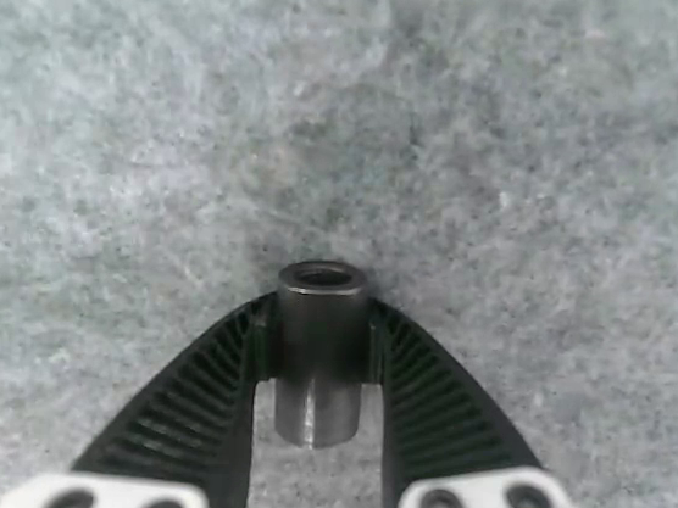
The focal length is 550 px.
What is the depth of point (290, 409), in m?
0.113
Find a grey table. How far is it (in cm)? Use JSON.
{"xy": [542, 115], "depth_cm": 10.8}
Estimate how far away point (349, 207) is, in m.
0.115
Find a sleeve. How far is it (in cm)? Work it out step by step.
Location: (320, 358)
Endpoints: (319, 447), (323, 261)
Span in pixels = √((323 - 319)² + (447 - 261)²) = 186 px
Actual span ≈ 3.8 cm
Depth = focal length × actual span / span in pixels = 550 × 3.8 / 186 = 11.2 cm
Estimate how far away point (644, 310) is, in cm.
12.1
